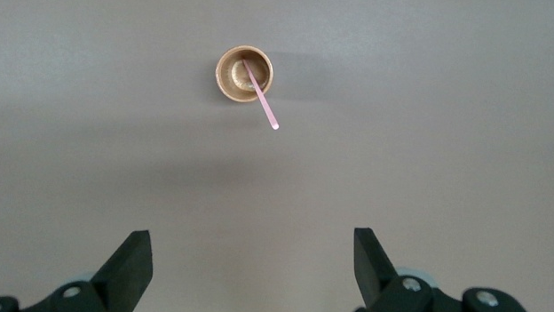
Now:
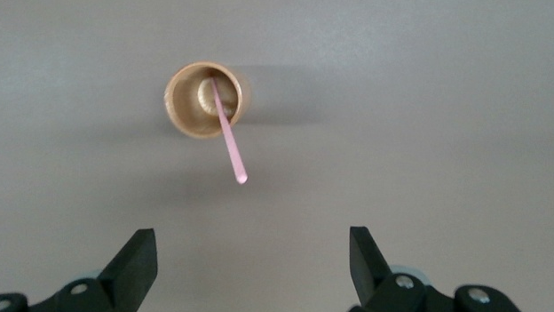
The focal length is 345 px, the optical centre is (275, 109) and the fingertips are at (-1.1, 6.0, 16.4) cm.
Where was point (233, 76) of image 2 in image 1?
[267, 57]
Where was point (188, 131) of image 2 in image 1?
[231, 96]
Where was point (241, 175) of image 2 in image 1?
[274, 125]
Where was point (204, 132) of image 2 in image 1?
[242, 98]
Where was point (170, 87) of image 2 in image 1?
[219, 63]
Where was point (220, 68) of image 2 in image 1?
[258, 50]
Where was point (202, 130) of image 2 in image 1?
[239, 97]
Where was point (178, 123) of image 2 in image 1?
[224, 90]
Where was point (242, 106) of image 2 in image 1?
[271, 81]
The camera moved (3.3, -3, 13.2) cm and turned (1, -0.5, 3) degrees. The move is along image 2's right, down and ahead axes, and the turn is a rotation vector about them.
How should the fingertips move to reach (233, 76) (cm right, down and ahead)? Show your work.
Same point in image 1: (267, 57)
Lens distortion: small
Without the rotation = (267, 57) rotated by (-1, 0.5, -3) degrees = (267, 64)
Parallax in x = 267 - 233 = 34 px
Pixels from centre = 267 - 275 = -8 px
Depth = (focal length × move right - pixels from centre × move ahead) / parallax = (345 × 3.3 - (-8) × 13.2) / 34 = (1138.5 - (-105.6)) / 34 = 1244.1 / 34 = 36.6 cm
Right of the camera = (x - centre x) × depth / focal length = (233 - 275) × 36.6 / 345 = -4.5 cm
Down from the camera = (y - centre y) × depth / focal length = (76 - 109) × 36.6 / 345 = -3.5 cm
From the fingertips = (right, down, depth) - fingertips = (-4.5, -3.5, 36.6) - (-1.1, 6.0, 16.4) = (-3.4, -9.5, 20.2) cm
Between the fingers? no
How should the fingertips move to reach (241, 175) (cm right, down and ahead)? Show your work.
Same point in image 1: (274, 125)
Lens distortion: small
Without the rotation = (274, 125) rotated by (-1, 0.5, -3) degrees = (278, 131)
Parallax in y = 131 - 175 = -44 px
Pixels from centre = 131 - 109 = 22 px
Depth = (focal length × move down - pixels from centre × move ahead) / parallax = (345 × (-3) - 22 × 13.2) / (-44) = (-1035 - 290.4) / (-44) = -1325.4 / (-44) = 30.1 cm
Right of the camera = (x - centre x) × depth / focal length = (241 - 275) × 30.1 / 345 = -3.0 cm
Down from the camera = (y - centre y) × depth / focal length = (175 - 109) × 30.1 / 345 = 5.8 cm
From the fingertips = (right, down, depth) - fingertips = (-3.0, 5.8, 30.1) - (-1.1, 6.0, 16.4) = (-1.9, -0.2, 13.7) cm
Between the fingers? no
